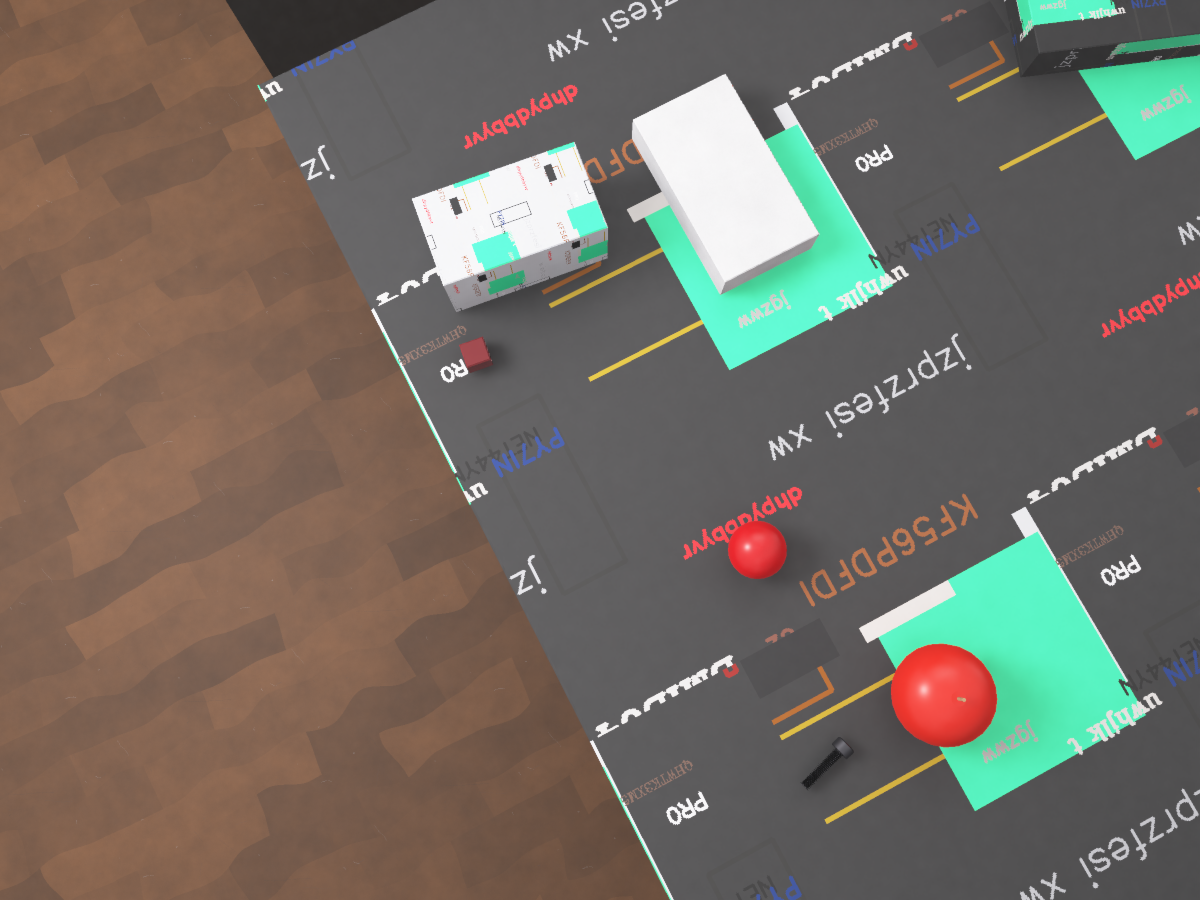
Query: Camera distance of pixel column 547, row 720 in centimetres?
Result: 137.9
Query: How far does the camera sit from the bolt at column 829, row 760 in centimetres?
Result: 75.4
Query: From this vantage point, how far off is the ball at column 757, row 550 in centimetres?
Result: 74.5
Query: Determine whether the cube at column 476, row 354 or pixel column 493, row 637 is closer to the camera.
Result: cube at column 476, row 354
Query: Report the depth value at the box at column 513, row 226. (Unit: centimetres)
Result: 75.6
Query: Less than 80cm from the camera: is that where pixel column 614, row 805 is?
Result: No.
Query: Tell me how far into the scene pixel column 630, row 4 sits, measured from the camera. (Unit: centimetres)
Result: 85.7
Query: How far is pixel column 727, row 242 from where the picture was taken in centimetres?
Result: 79.0
